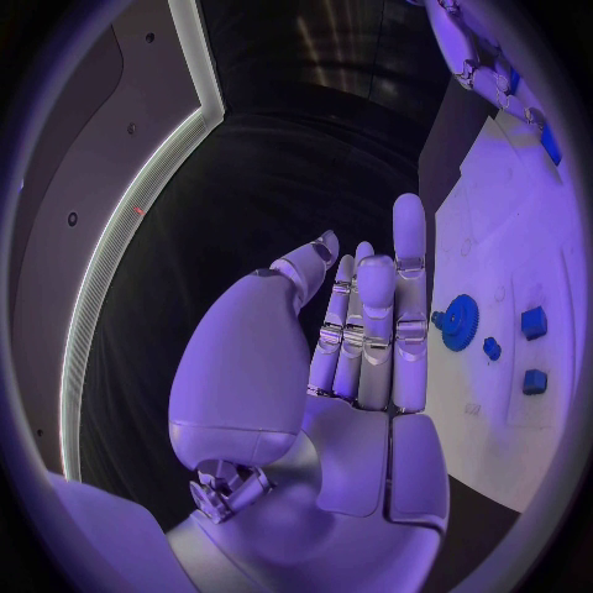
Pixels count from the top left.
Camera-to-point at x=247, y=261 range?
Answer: 763 millimetres or so.
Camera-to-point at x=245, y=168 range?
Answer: 958 millimetres or so.
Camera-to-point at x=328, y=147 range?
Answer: 911 millimetres or so.
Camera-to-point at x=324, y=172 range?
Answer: 852 millimetres or so.
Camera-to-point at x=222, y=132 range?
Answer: 1199 millimetres or so.
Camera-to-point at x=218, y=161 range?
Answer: 1052 millimetres or so.
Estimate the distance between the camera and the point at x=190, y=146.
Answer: I'd estimate 1235 millimetres.
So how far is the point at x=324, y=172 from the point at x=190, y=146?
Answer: Looks like 1457 millimetres.
